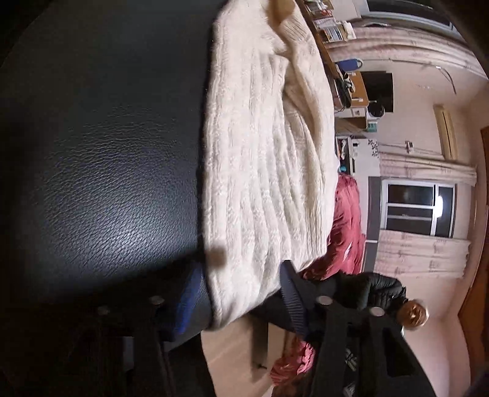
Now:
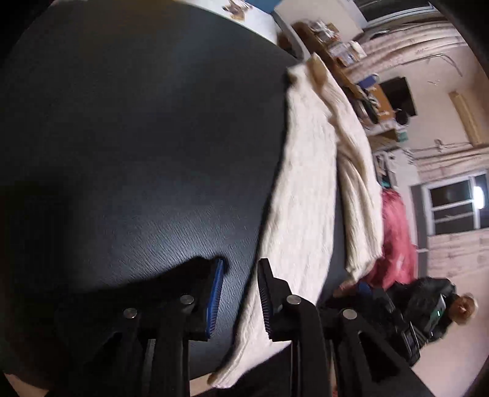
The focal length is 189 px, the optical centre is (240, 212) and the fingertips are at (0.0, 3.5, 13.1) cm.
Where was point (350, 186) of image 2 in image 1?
[292, 145]
